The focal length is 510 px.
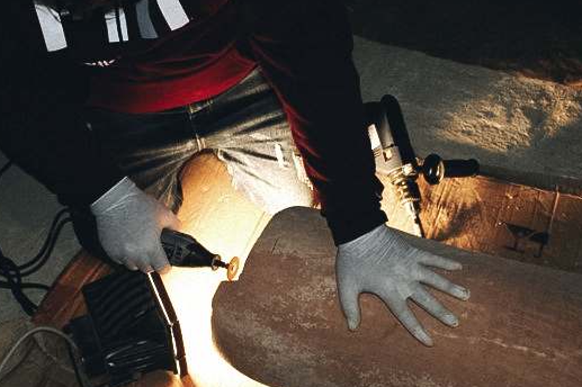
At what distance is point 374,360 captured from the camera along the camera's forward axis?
920 mm

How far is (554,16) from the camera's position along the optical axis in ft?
6.83

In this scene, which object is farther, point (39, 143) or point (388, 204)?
point (388, 204)

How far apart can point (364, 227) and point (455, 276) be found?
20cm

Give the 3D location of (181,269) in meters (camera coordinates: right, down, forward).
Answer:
(-0.34, 0.23, 1.56)

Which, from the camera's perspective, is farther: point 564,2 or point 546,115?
point 564,2

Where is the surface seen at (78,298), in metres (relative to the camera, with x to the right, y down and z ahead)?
(-0.65, 0.32, 1.54)

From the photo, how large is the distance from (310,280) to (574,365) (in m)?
0.47

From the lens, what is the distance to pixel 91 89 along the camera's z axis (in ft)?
4.87

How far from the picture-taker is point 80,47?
3.75 feet

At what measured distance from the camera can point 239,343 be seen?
1.00 metres

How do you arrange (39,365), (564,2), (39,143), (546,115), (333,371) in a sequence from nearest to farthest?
(333,371) → (39,143) → (39,365) → (546,115) → (564,2)

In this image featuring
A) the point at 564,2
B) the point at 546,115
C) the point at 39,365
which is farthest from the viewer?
the point at 564,2

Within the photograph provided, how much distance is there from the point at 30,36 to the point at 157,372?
35.7 inches

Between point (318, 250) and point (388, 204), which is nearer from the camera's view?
point (318, 250)

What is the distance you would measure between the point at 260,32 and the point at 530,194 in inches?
40.1

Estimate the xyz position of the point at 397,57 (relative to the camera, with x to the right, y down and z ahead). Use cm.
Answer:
(42, -53, 203)

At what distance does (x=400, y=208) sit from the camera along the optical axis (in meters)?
1.55

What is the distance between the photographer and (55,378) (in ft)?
4.64

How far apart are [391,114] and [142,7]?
71cm

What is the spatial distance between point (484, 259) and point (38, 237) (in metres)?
1.52

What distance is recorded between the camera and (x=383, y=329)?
0.93 metres

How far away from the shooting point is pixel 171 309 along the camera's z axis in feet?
4.30
